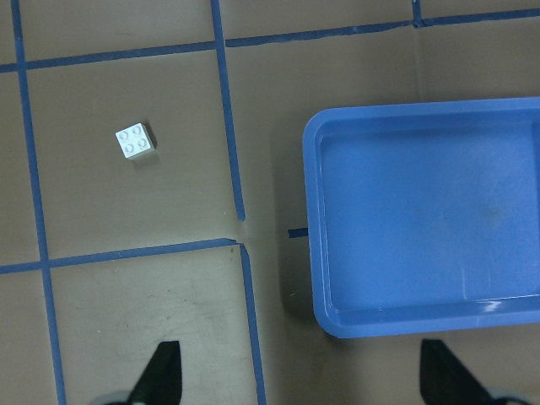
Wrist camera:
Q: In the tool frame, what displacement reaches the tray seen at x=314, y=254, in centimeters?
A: 3.6 cm right, then 3.1 cm down, then 28.7 cm forward
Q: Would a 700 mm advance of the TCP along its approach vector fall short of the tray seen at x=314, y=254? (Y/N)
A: N
